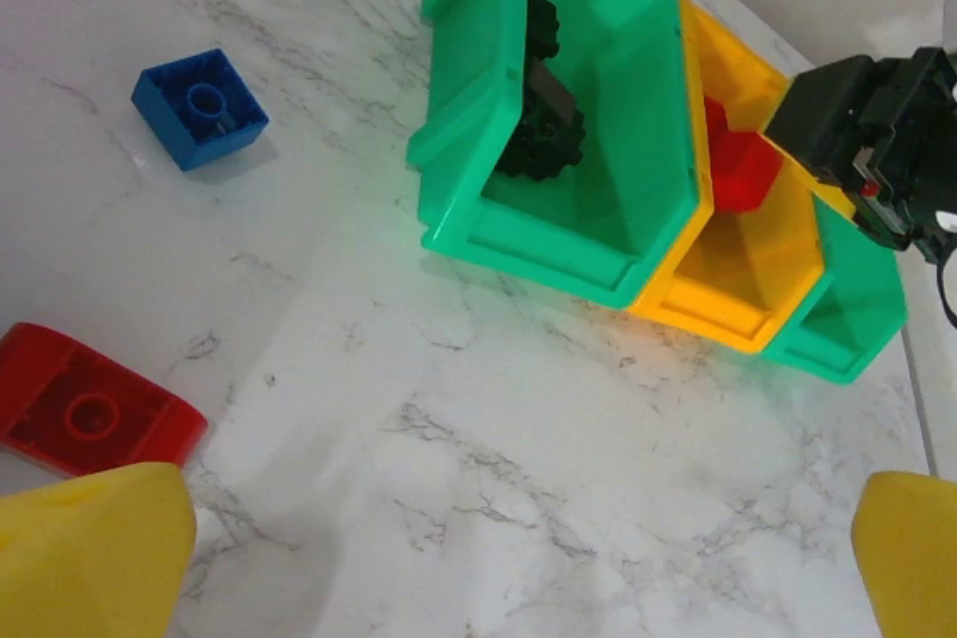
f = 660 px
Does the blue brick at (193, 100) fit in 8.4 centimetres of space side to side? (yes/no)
yes
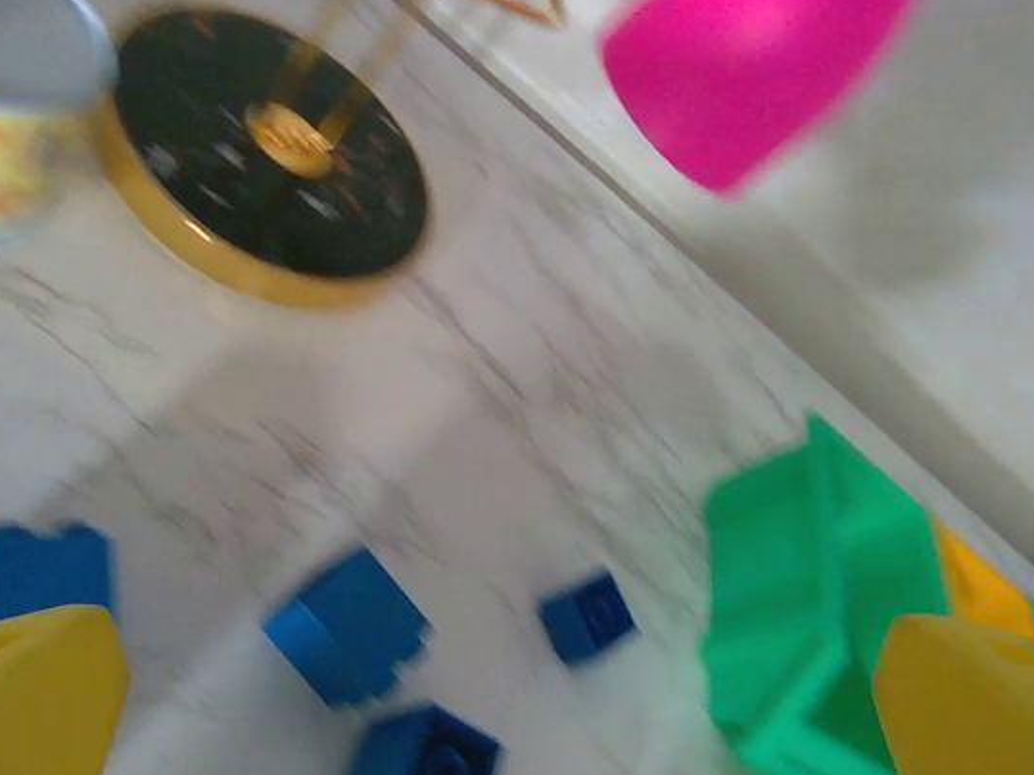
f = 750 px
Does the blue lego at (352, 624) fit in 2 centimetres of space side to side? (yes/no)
no
